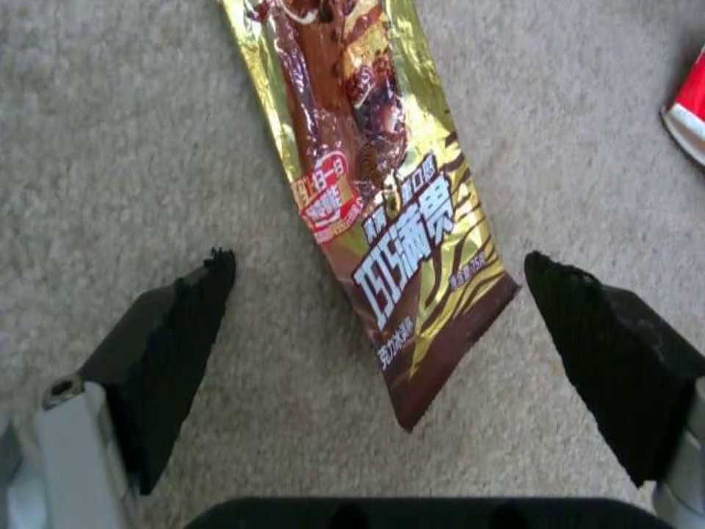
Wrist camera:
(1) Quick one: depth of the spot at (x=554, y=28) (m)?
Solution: ~0.192 m
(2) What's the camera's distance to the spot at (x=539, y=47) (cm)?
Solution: ~18.6 cm
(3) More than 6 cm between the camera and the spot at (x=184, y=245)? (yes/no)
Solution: yes
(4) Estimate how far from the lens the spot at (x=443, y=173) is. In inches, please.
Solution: ~5.5 in
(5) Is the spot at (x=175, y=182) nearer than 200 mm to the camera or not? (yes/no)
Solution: yes
